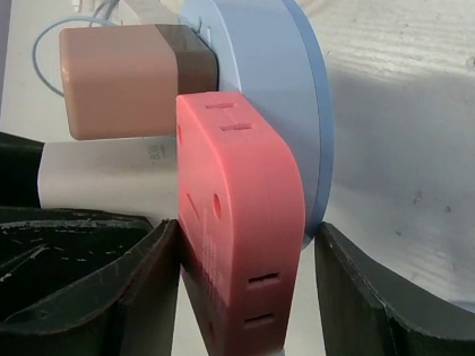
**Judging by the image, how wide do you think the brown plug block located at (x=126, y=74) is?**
Roughly 4.3 centimeters.

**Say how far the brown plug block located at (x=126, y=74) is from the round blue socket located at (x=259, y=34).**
Around 4.0 centimeters, point to point.

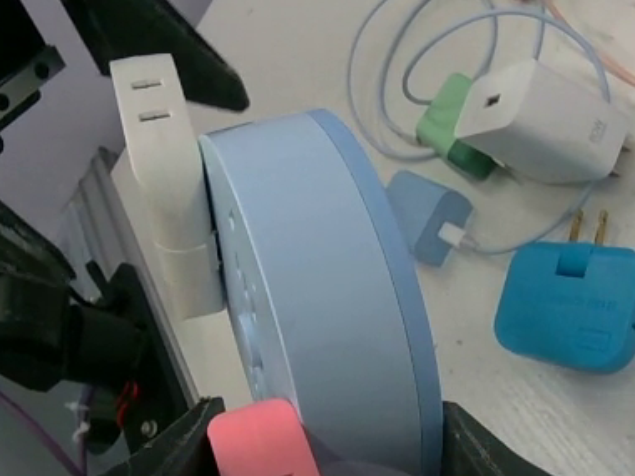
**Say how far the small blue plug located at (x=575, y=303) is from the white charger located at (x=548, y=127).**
Around 7.6 centimeters, point to point.

